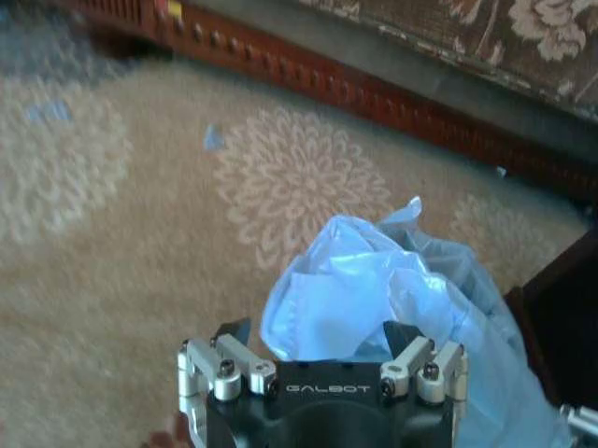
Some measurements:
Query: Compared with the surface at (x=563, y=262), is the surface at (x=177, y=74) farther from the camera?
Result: yes
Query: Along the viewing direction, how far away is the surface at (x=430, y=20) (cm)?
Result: Depth: 59.4 centimetres.
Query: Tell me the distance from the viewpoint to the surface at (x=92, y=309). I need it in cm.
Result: The camera is 45.8 centimetres from the surface at (x=92, y=309).
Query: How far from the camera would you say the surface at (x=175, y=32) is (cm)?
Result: Estimated at 68.1 centimetres.
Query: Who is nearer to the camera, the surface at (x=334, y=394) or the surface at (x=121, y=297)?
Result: Pretty sure it's the surface at (x=334, y=394).
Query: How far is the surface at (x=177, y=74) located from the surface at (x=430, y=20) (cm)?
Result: Straight line: 60.8 centimetres.
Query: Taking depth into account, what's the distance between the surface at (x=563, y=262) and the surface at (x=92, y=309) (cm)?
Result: Around 83.2 centimetres.
